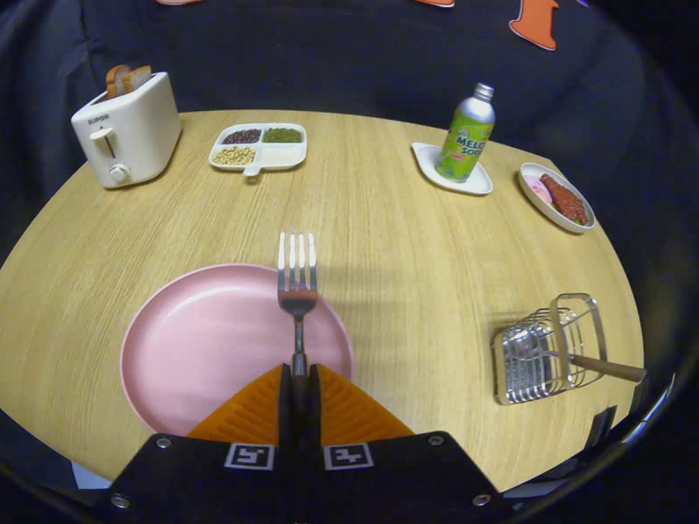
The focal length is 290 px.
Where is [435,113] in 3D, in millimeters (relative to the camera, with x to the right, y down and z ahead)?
(234, -421, 617)

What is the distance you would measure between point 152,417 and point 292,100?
30.07 inches

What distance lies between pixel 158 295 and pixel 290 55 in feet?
2.138

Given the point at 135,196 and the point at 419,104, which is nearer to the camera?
the point at 135,196

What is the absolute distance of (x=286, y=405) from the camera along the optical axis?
0.331 feet

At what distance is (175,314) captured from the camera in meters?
0.239

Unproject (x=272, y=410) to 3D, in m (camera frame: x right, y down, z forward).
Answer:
(-0.027, 0.067, 0.095)

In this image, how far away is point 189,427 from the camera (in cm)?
17.9

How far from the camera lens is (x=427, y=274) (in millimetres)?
320

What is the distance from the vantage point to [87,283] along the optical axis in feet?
0.802

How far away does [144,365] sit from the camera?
0.198 metres

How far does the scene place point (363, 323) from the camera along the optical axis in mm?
274

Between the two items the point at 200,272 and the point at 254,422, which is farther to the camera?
the point at 200,272

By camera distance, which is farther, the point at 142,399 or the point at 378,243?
the point at 378,243

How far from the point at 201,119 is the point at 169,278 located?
0.487 metres

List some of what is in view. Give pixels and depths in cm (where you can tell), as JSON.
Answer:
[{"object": "white coaster", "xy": [428, 162], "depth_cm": 46.8}, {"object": "metal fork", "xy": [298, 284], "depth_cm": 19.8}, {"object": "pink plate", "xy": [205, 346], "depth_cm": 23.0}, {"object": "wire cutlery holder", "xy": [544, 350]}, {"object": "green soda bottle", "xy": [468, 135], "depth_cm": 36.2}, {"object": "round wooden table", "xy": [417, 267], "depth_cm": 32.5}]

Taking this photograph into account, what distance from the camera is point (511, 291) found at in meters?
0.319

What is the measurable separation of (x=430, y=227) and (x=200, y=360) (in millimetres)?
319
